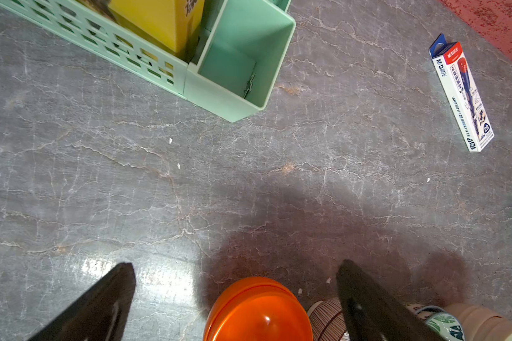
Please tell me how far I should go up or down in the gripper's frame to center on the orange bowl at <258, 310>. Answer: The TCP, moving up or down in the end effector's frame to center on the orange bowl at <258, 310>, needs to go 136 mm down.
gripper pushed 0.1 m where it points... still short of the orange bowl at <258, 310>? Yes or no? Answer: No.
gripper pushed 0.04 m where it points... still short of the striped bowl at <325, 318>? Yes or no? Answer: Yes.
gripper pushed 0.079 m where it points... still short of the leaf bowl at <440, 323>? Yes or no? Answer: Yes.
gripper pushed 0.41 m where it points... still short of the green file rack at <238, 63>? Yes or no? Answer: No.
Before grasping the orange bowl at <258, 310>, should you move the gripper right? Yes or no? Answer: Yes.
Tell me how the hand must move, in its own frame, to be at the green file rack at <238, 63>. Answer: Move the gripper 5 mm to the right, 62 mm up and 219 mm forward.
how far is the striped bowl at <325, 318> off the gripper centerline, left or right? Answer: Close to 104 mm to the right.
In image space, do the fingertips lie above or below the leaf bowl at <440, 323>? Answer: The fingertips appear above the leaf bowl at <440, 323> in the shot.
